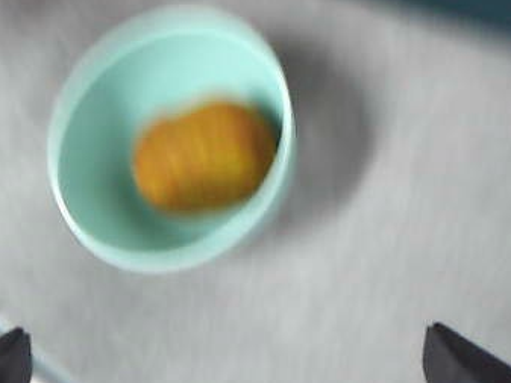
end effector to the bowl @ <96, 158> axial: 213 mm
sideways alignment to the bowl @ <96, 158>: Left 65 mm
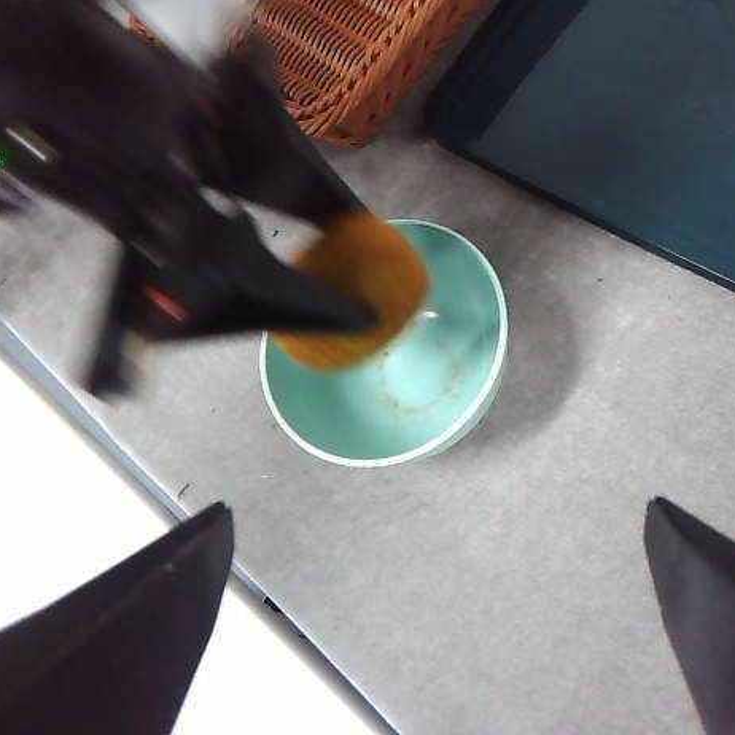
end effector to the bowl @ <443, 403> axial: 224 mm
sideways alignment to the yellowish fruit @ <350, 290>: Left 33 mm
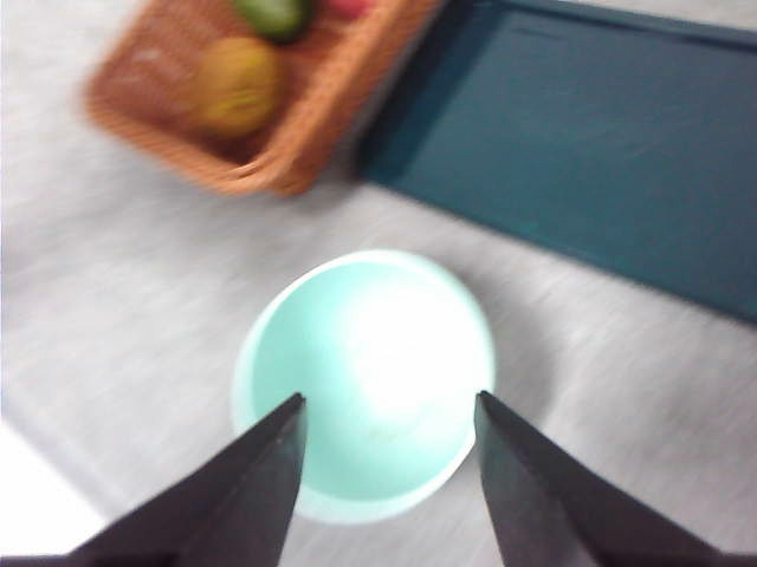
end effector to the bowl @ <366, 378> axial: 152 mm
sideways alignment to the yellowish fruit: Left 98 mm
